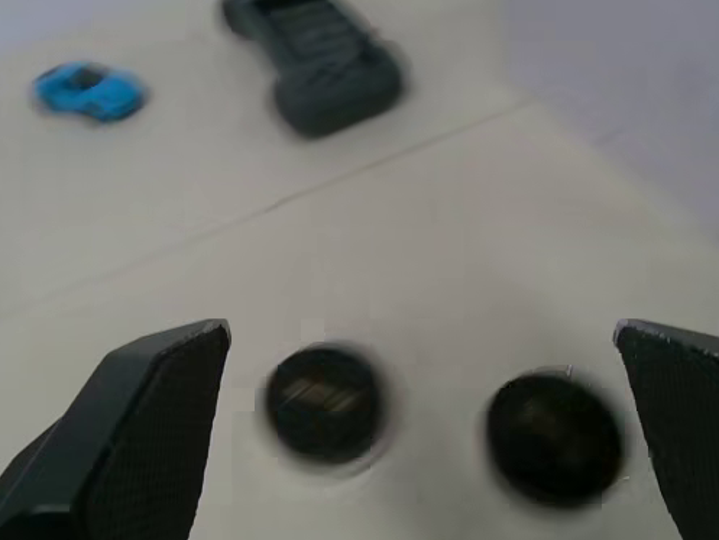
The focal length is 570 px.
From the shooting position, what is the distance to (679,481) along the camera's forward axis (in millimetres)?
79

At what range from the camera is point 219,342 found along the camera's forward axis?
95mm

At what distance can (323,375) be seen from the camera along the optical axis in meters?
0.23

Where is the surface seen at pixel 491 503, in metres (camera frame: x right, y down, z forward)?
(0.049, 0.086, 0.206)

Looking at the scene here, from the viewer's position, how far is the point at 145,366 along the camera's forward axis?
0.07 metres

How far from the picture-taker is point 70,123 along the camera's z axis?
43.7 cm

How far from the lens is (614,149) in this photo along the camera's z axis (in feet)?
1.08

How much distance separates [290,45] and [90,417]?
1.331ft

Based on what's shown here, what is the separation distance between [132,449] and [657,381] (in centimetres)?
7.6

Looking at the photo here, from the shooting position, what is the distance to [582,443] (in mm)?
189

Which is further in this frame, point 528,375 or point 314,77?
point 314,77

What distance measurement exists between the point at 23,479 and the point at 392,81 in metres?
0.35

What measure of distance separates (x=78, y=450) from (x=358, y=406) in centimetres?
16.7

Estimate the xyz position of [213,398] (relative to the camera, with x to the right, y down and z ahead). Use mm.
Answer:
(-23, 21, 91)

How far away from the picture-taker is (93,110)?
16.71 inches

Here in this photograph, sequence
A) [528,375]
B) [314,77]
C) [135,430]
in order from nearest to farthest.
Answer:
[135,430] → [528,375] → [314,77]

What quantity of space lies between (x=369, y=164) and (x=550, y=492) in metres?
0.23

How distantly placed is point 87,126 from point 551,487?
405 millimetres

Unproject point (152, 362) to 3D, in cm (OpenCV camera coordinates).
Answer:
(-2.6, 1.2, 7.2)

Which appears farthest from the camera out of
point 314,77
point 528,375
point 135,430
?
point 314,77

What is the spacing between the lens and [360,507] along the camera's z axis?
213 millimetres
